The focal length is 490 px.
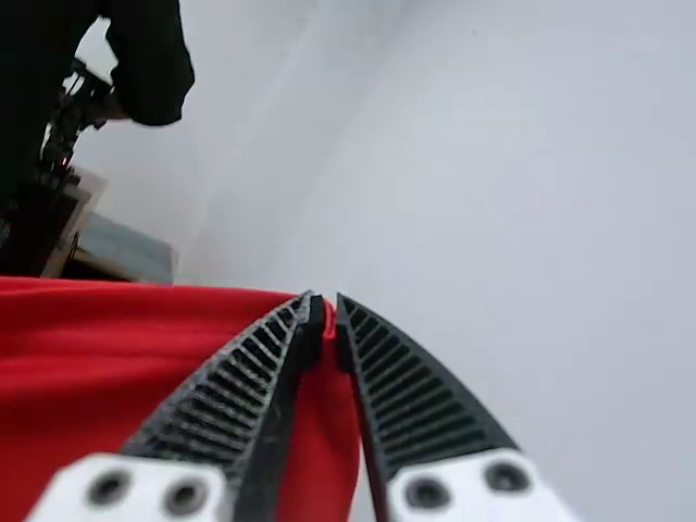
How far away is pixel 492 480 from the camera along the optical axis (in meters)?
0.08

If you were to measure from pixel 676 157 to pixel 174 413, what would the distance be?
0.62 m

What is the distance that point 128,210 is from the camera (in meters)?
1.85

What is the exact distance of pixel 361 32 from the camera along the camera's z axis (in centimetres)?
136.3

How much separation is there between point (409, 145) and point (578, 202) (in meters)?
0.42

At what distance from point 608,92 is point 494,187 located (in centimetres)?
19.1

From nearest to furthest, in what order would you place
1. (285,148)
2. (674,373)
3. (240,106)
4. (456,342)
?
(674,373), (456,342), (285,148), (240,106)

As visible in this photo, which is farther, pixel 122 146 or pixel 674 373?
pixel 122 146

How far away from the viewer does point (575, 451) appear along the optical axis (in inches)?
20.41

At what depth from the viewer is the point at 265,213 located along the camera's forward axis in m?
1.45

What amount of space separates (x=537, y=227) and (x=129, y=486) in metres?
0.66

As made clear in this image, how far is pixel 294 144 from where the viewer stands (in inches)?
57.36

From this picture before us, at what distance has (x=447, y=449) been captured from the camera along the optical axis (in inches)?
3.34

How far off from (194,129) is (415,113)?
3.395ft

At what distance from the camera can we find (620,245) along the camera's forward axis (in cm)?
55.9

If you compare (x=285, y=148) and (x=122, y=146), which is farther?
(x=122, y=146)

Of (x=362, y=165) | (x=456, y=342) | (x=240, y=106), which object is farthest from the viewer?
(x=240, y=106)

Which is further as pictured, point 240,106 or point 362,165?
point 240,106

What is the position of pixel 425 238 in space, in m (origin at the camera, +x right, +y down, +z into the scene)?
(0.142, -0.025, 0.839)

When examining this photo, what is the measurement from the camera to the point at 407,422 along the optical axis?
91mm

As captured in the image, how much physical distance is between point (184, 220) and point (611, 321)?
5.347 feet

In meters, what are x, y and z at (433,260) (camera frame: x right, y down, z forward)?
(0.149, 0.011, 0.805)

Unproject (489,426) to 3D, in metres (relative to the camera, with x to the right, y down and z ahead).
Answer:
(0.026, 0.031, 0.088)
